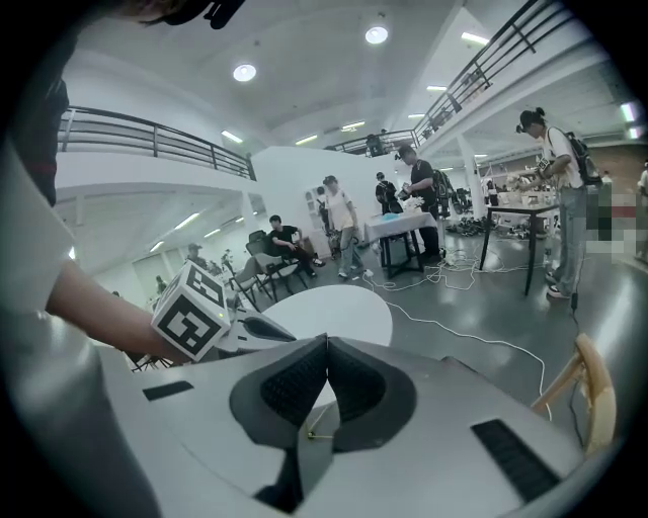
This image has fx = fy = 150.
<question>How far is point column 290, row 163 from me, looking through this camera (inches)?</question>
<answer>about 171.3in</answer>
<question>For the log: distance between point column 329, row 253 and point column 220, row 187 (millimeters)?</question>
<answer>about 3370mm</answer>
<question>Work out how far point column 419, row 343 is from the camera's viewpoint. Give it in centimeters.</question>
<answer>about 96.8cm</answer>
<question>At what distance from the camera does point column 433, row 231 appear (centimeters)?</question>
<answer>about 209.0cm</answer>
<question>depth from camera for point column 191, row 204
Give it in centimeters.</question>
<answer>about 343.0cm</answer>
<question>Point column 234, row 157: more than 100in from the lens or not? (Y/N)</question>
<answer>Y</answer>
